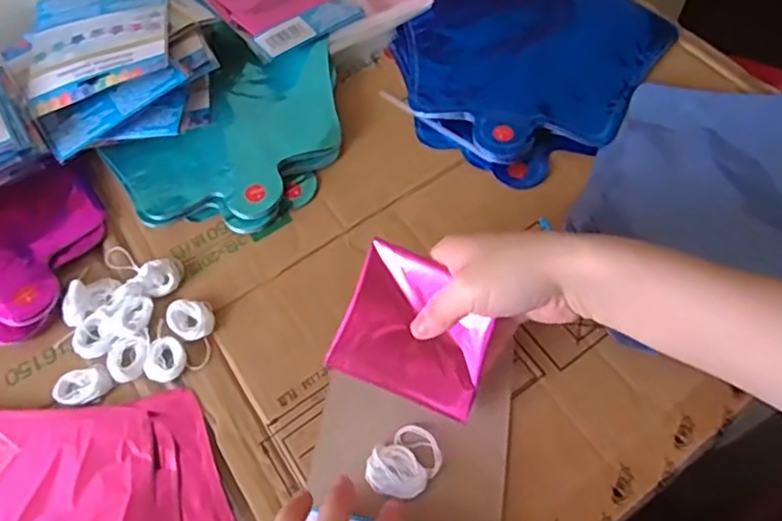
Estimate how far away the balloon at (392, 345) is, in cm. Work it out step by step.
Edges: (347, 306), (485, 362)
Actual size ≈ 9.0 cm
Size in pixels = √((485 − 347)² + (362 − 306)²) = 149 px
Focal length ≈ 650 px
Depth = focal length × actual size ÷ size in pixels = 650 × 9.0 ÷ 149 = 39.3 cm
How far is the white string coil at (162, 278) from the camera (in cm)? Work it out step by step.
Edges: (135, 277), (183, 277)
Actual size ≈ 3.3 cm
Size in pixels = 183 − 135 = 48 px
Depth = focal length × actual size ÷ size in pixels = 650 × 3.3 ÷ 48 = 44.7 cm
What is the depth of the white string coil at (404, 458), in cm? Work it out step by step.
Edges: (372, 490), (437, 441)
Actual size ≈ 4.8 cm
Size in pixels = √((437 − 372)² + (490 − 441)²) = 81 px
Depth = focal length × actual size ÷ size in pixels = 650 × 4.8 ÷ 81 = 38.5 cm
